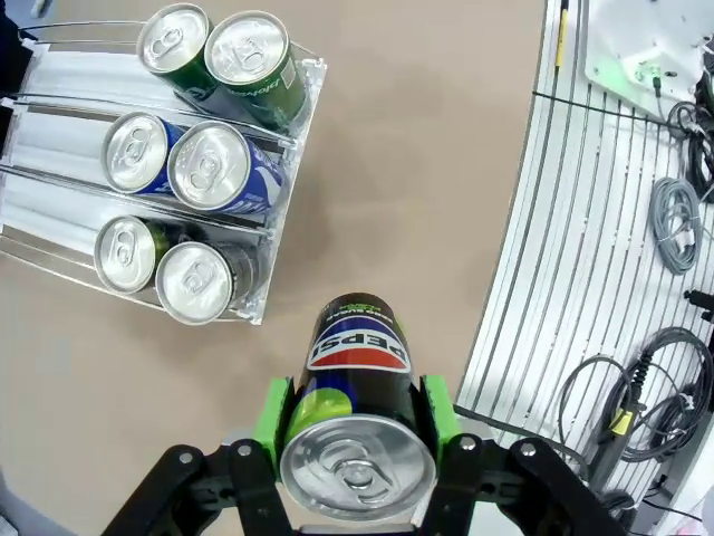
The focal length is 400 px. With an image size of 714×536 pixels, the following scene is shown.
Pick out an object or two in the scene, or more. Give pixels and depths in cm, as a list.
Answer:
- black can [357, 374]: 12.9 cm

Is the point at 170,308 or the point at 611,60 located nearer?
the point at 170,308

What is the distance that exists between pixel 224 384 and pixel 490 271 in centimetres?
28.4

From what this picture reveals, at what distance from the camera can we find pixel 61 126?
1.105ft

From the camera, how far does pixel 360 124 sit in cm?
35.3

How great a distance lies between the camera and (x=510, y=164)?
361 millimetres

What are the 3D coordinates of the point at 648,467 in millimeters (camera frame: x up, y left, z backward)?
(-373, -549, -548)

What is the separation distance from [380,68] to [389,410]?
330 mm

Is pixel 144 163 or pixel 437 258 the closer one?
pixel 144 163

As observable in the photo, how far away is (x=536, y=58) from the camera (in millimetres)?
350

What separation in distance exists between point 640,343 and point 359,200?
0.514 m

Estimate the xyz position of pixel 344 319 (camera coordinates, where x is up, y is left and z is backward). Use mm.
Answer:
(-21, 6, -171)

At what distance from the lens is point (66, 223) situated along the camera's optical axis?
34.7 cm

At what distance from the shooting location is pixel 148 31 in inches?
8.07

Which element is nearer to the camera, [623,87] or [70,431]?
[70,431]

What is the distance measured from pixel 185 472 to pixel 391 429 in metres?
0.059

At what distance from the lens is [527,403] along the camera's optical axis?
1.723ft

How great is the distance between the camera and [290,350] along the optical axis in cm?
37.3
